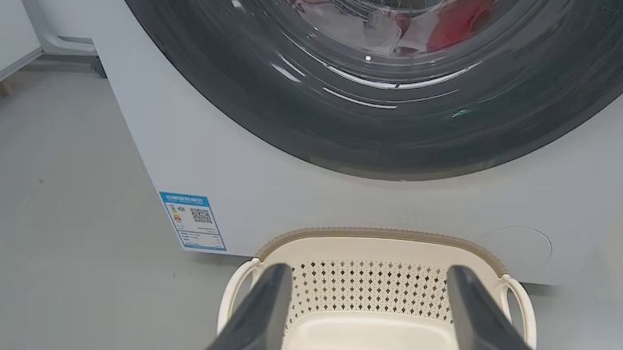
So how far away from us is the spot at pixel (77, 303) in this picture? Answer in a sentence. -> The camera is separated from the spot at pixel (77, 303) by 537 millimeters.
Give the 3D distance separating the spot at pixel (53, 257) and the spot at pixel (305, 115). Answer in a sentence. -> From the spot at pixel (53, 257) to the spot at pixel (305, 115) it is 468 millimeters.
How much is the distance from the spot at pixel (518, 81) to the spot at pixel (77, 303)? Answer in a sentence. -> Measured point to point, the spot at pixel (518, 81) and the spot at pixel (77, 303) are 575 millimeters apart.
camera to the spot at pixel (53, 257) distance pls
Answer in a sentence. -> The camera sees the spot at pixel (53, 257) at a depth of 602 millimeters.
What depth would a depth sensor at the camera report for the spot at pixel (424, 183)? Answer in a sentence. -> The camera sees the spot at pixel (424, 183) at a depth of 399 millimeters.
